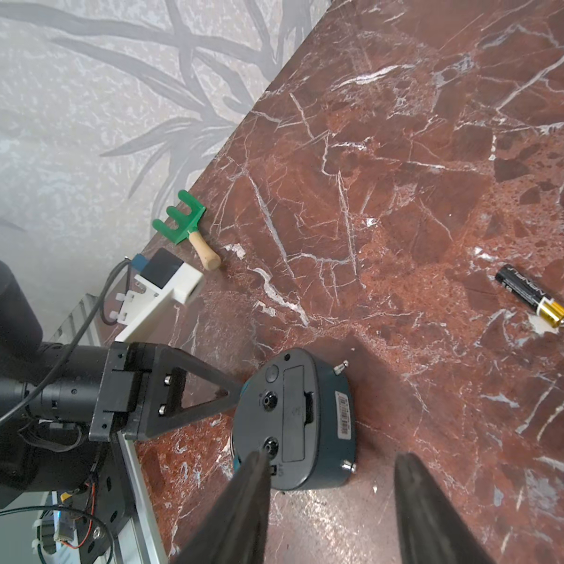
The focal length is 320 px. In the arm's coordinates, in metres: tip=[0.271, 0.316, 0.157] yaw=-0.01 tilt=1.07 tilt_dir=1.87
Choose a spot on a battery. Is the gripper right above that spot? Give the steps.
Battery: pixel (516, 283)
Going straight down, the gripper lands at: (442, 475)
Offset right in the image ~ 0.071 m
Offset up in the image ~ 0.108 m
Image right, in the arm's axes = (cos(yaw), sin(yaw)) = (cos(-0.01), sin(-0.01)) = (1.000, -0.010)
Image up, in the arm's axes = (-sin(yaw), cos(yaw)) = (0.010, 1.000)
Move = offset right * image right + offset up * image up = 0.071 * (1.000, -0.010) + 0.108 * (0.010, 1.000) = (0.072, 0.107) m
Goal = tip + move = (0.271, 0.316) + (0.072, 0.107) = (0.343, 0.423) m
Length of the move = sqrt(0.072**2 + 0.107**2) = 0.129 m
Lined up (within 0.02 m)? 0.129 >= 0.02, so no
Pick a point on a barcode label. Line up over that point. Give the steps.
Barcode label: pixel (344, 421)
Going straight down, the gripper lands at: (442, 475)
Offset right in the image ~ -0.058 m
Offset up in the image ~ 0.030 m
Image right, in the arm's axes = (cos(yaw), sin(yaw)) = (cos(-0.01), sin(-0.01)) = (1.000, -0.010)
Image up, in the arm's axes = (-sin(yaw), cos(yaw)) = (0.010, 1.000)
Move = offset right * image right + offset up * image up = -0.058 * (1.000, -0.010) + 0.030 * (0.010, 1.000) = (-0.058, 0.031) m
Goal = tip + move = (0.271, 0.316) + (-0.058, 0.031) = (0.213, 0.347) m
Length of the move = sqrt((-0.058)**2 + 0.031**2) = 0.066 m
Lined up already (within 0.02 m)? 0.066 >= 0.02, so no
